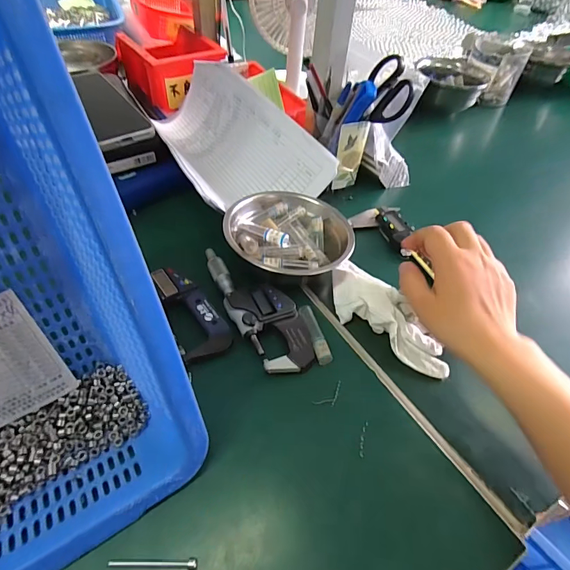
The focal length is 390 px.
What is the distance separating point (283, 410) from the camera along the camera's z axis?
314 mm

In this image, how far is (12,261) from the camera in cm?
25.0

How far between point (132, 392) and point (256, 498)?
12.2cm

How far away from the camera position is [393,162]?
1.667 ft

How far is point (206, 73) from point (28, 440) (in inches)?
19.76

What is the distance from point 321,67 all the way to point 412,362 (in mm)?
342

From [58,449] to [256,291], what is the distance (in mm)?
195

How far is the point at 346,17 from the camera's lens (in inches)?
16.81

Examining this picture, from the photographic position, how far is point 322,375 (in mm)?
338

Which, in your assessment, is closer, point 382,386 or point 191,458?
point 191,458

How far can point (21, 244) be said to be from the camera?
0.818 ft

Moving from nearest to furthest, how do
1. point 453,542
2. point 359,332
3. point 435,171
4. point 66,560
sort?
1. point 66,560
2. point 453,542
3. point 359,332
4. point 435,171

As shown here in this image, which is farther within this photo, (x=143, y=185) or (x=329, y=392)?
(x=143, y=185)

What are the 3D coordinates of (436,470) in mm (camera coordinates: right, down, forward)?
(112, 137, 290)

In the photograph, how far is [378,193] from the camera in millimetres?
529

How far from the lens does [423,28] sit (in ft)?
3.320

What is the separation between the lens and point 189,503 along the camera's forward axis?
0.273 metres

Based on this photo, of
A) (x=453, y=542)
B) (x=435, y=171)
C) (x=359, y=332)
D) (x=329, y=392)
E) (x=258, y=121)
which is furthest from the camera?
(x=435, y=171)

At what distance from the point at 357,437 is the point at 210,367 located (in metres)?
0.133

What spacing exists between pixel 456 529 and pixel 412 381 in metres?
0.112

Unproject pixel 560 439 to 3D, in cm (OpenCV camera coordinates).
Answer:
(17.3, 9.6, 24.5)

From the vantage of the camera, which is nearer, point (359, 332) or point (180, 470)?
point (180, 470)

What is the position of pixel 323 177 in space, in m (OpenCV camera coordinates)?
(0.045, -0.126, 0.455)
